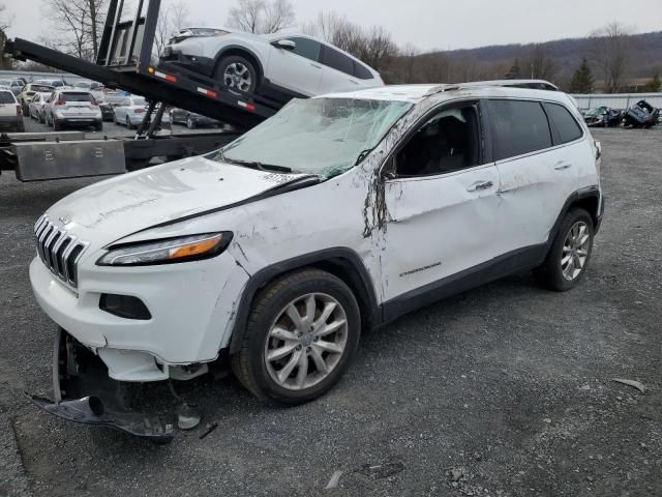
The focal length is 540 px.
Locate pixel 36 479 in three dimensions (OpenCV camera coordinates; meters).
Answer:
(-1.35, 1.06, 2.47)

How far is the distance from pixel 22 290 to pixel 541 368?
428 centimetres

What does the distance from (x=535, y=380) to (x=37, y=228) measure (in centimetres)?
316

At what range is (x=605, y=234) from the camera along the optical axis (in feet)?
22.7

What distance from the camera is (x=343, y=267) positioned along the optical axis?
3.11 m

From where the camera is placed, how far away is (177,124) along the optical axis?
62.8 feet

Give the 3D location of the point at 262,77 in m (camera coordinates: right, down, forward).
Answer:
(-1.12, -2.78, 8.73)

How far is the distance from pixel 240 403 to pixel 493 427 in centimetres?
141

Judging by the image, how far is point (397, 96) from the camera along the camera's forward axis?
3662 mm

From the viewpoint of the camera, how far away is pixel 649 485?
2459 mm

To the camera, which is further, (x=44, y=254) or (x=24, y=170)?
(x=24, y=170)

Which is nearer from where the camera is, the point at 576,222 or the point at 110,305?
the point at 110,305

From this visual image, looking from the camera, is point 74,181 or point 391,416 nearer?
point 391,416

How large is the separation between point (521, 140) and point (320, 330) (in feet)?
7.59

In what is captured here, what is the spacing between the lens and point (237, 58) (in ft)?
28.0

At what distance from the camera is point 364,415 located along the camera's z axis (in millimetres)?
2969

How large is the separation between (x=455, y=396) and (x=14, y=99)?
1940cm

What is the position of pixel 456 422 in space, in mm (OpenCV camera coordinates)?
(683, 948, 2922)

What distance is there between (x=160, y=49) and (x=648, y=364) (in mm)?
8272

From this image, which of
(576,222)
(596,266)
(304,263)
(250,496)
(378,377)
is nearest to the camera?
(250,496)

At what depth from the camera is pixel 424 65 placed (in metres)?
66.0

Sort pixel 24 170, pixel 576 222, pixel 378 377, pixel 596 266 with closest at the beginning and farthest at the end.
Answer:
1. pixel 378 377
2. pixel 576 222
3. pixel 596 266
4. pixel 24 170

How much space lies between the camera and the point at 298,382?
118 inches
